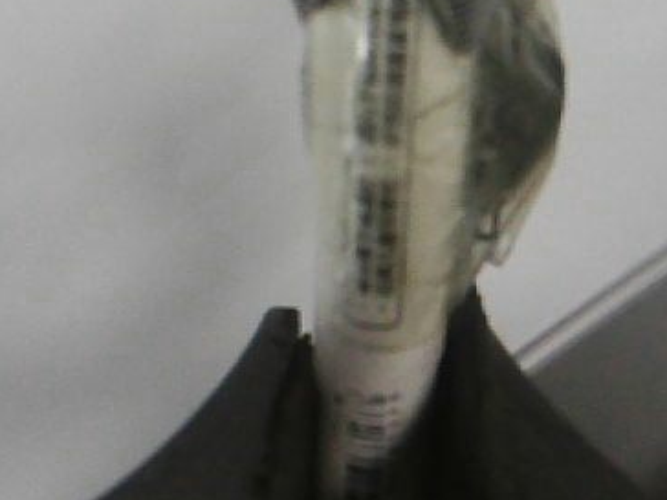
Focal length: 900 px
What depth would a depth sensor at the camera report for the point at (308, 409)? A rough figure will do. -> 4in
Distance between the point at (129, 217) and the point at (372, 323) please
A rough figure will do. -> 5in
Find which of the point at (372, 323) and the point at (601, 90) lies farther from the camera. -> the point at (601, 90)
